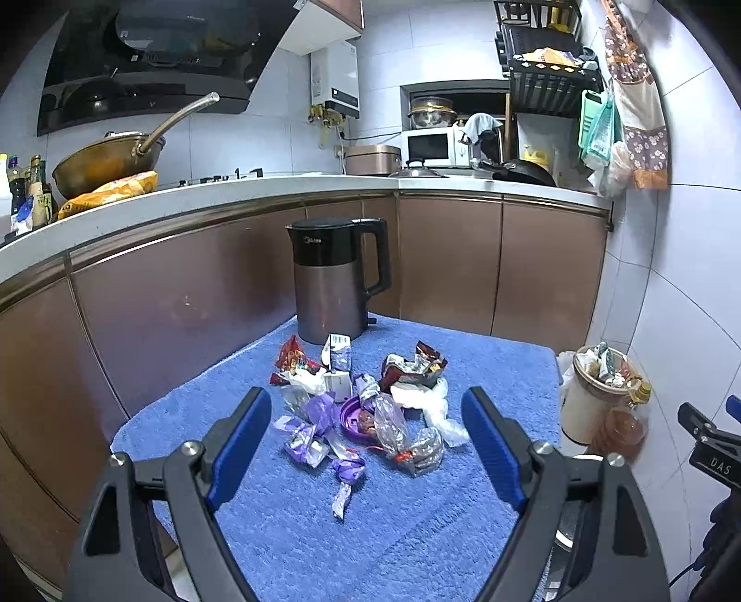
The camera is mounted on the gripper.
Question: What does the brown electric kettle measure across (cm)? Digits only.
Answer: 19.4

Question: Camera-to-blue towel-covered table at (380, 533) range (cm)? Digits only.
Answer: 21.7

